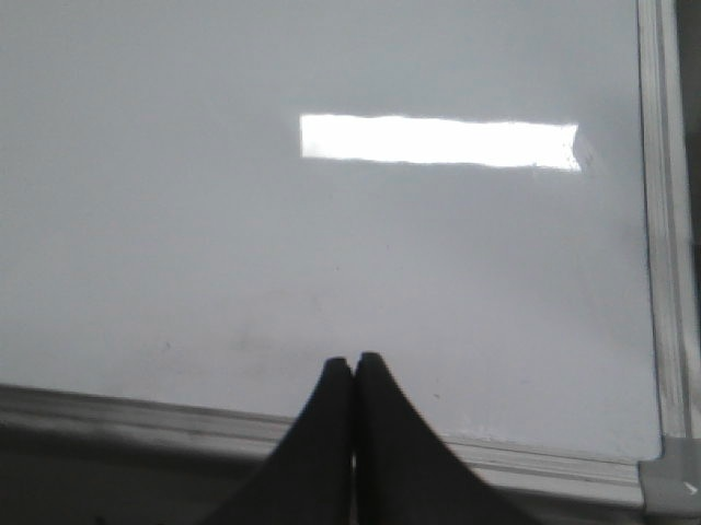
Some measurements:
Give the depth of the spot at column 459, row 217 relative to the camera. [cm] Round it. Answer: 26 centimeters
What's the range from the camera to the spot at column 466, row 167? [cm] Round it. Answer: 27 centimeters
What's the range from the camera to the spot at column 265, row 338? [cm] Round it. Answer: 25 centimeters
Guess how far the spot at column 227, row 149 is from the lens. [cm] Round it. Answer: 28 centimeters
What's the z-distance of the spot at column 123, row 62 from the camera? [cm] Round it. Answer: 30 centimeters
